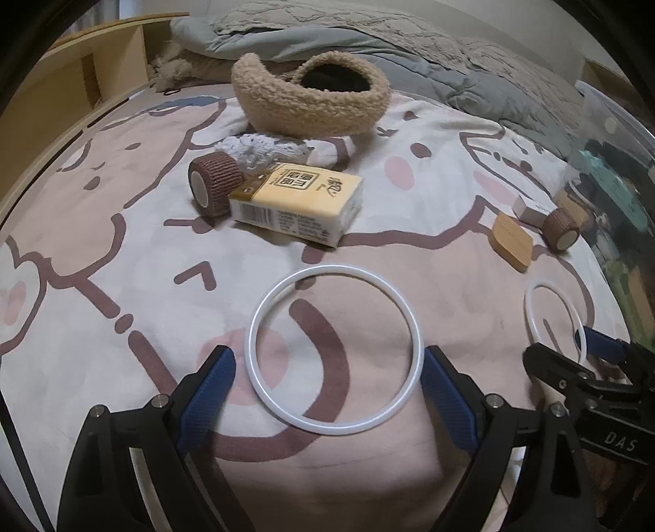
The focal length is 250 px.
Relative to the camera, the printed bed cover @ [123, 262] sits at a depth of 13.3 cm.
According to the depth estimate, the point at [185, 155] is 21.8 cm from the camera.
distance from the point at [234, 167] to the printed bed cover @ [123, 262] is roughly 10.2 cm
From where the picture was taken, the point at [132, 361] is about 9.6 cm away.
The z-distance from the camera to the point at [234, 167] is 14.8 cm.
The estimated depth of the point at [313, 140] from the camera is 22.3 cm.
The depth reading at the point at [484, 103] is 42.8 cm.
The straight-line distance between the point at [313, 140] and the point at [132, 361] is 23.7 cm.
